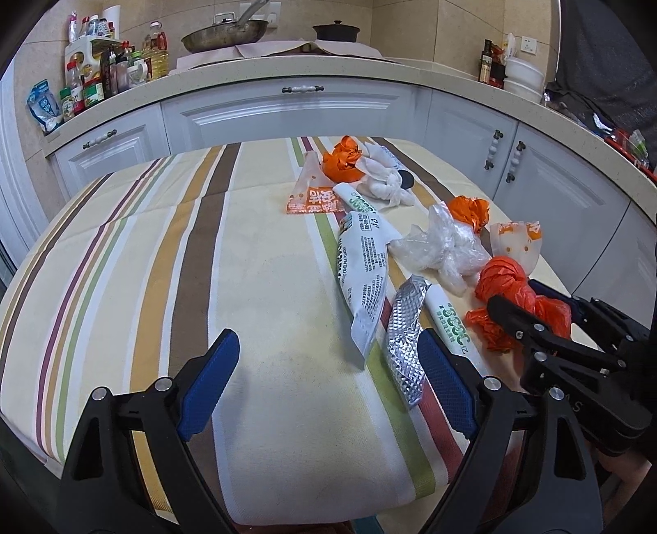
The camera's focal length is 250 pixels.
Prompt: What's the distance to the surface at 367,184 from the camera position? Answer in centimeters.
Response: 26.5

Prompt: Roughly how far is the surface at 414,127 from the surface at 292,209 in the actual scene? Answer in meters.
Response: 0.762

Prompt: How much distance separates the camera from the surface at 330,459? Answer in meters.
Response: 0.101

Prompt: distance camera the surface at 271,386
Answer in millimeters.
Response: 129

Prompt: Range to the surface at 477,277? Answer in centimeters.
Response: 19.4

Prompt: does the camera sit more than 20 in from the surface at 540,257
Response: No

